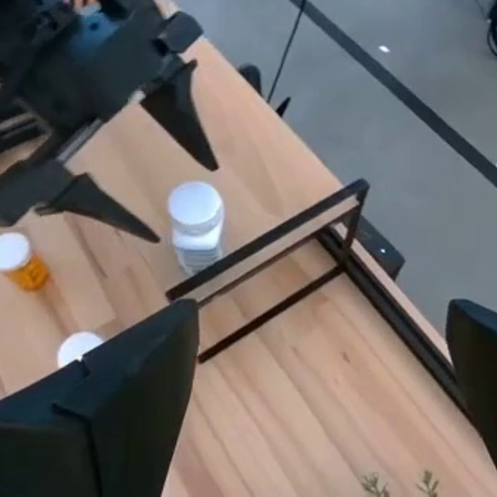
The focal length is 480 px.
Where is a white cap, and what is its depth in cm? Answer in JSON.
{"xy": [8, 252], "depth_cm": 50.9}
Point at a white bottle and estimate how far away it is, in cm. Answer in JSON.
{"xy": [196, 208], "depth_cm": 35.3}
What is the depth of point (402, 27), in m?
2.152
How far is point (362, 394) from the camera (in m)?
0.513
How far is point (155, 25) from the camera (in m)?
0.254
